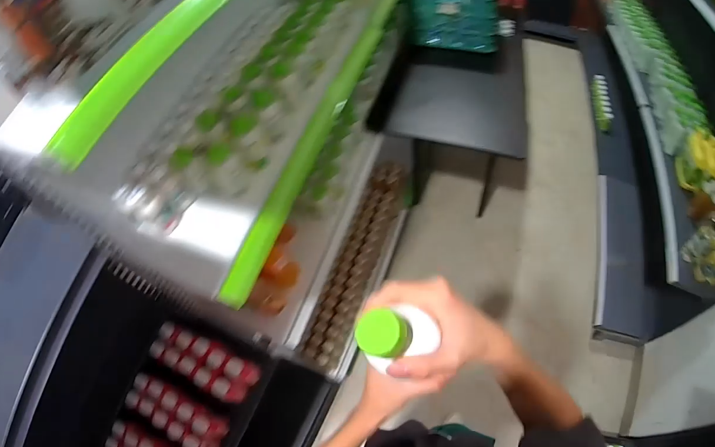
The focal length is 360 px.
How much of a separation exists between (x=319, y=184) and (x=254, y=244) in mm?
442

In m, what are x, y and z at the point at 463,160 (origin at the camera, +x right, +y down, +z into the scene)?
(0.587, -0.342, 1.913)

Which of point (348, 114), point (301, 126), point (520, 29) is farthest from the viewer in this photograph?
point (520, 29)

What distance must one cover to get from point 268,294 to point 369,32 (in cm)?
80.5

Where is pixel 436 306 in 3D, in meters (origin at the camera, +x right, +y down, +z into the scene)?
(0.074, 0.075, 0.325)

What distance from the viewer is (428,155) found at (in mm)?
1948

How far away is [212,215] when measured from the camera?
1017mm

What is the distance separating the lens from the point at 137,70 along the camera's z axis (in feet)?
1.08

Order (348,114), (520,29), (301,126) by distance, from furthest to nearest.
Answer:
(520,29), (348,114), (301,126)

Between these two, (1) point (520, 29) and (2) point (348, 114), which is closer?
(2) point (348, 114)

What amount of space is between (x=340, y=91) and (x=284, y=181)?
303 millimetres

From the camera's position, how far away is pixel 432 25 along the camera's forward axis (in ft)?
4.56

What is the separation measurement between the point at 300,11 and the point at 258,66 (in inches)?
9.74

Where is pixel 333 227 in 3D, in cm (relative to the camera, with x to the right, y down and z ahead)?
(-7.4, 1.2, 111.4)

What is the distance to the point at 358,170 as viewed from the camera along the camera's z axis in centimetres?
122.3

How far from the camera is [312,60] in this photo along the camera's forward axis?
0.84m

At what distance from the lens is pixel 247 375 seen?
0.83 m

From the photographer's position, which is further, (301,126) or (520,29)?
(520,29)

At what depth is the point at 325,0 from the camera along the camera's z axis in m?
0.88

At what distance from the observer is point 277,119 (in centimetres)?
75.1

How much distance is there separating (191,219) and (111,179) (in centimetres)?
38.2

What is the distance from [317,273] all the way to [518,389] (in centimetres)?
77.3
